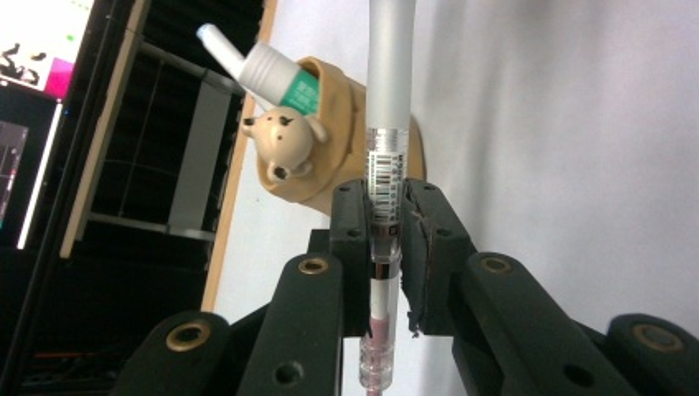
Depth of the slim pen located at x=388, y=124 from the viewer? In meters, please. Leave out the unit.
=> 0.086
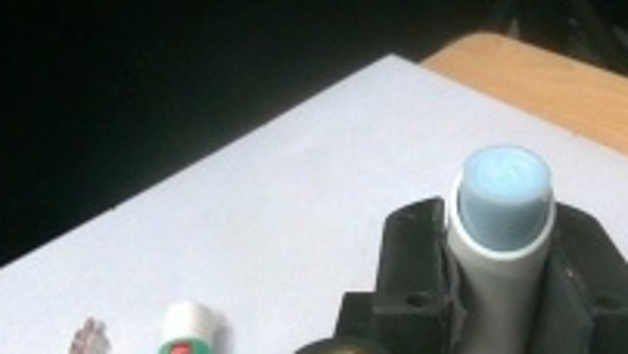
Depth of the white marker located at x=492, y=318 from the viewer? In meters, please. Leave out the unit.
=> 0.090
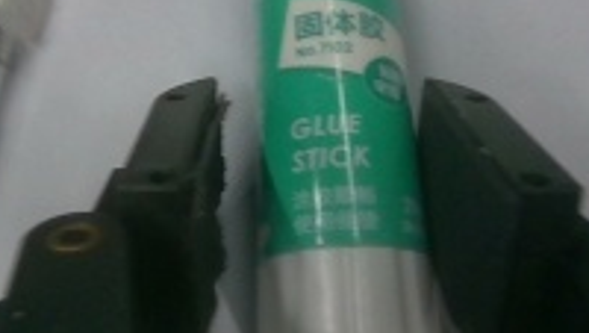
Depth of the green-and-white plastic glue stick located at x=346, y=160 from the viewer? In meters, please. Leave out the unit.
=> 0.091
